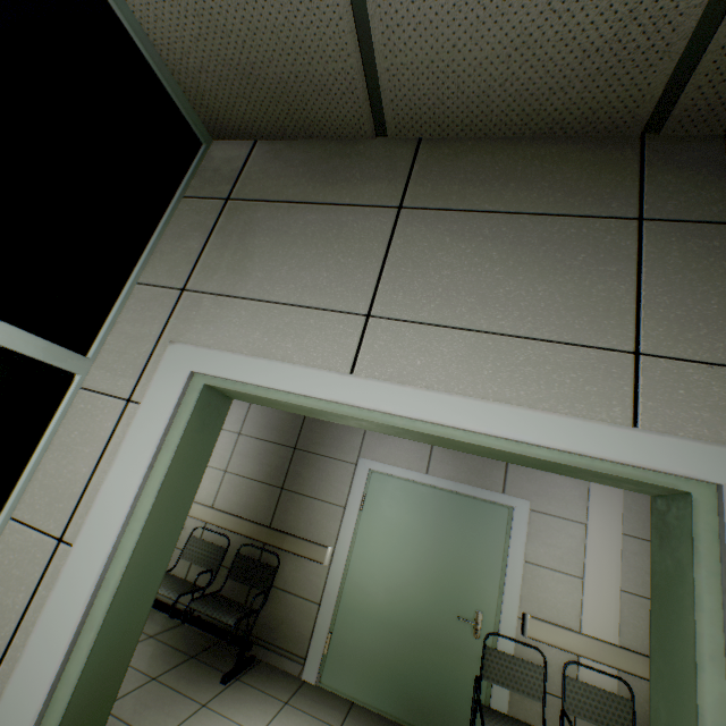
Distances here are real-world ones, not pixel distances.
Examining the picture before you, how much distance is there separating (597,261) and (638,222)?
198 mm

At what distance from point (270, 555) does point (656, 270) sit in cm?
433

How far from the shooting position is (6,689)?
3.41ft

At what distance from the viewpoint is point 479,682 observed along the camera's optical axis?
2.92 metres

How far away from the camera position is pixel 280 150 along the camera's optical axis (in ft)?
5.63

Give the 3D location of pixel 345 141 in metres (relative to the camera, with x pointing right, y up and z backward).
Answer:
(-0.08, 1.00, -1.64)

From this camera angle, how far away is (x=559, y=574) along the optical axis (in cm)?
348

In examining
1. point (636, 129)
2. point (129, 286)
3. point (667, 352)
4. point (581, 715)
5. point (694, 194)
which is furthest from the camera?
point (581, 715)

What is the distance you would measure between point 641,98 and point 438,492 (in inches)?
141

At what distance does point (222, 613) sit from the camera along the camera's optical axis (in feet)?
11.1

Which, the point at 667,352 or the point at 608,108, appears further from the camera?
the point at 608,108

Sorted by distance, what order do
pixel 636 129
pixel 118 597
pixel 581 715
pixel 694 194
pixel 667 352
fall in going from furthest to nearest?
pixel 581 715 → pixel 636 129 → pixel 694 194 → pixel 118 597 → pixel 667 352

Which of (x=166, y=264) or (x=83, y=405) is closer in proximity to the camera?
(x=83, y=405)

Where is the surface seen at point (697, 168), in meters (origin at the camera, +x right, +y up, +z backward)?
(1.12, 0.65, -1.22)

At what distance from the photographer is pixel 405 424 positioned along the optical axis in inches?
43.4

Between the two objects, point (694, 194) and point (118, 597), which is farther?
point (694, 194)

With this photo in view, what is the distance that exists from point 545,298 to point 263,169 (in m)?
1.36

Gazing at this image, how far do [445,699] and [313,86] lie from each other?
183 inches

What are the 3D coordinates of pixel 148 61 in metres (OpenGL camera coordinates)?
(-0.88, 1.24, -1.49)

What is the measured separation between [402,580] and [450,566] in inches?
20.4

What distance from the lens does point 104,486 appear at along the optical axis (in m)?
1.22

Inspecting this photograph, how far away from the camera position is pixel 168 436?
1263mm

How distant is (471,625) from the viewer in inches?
136
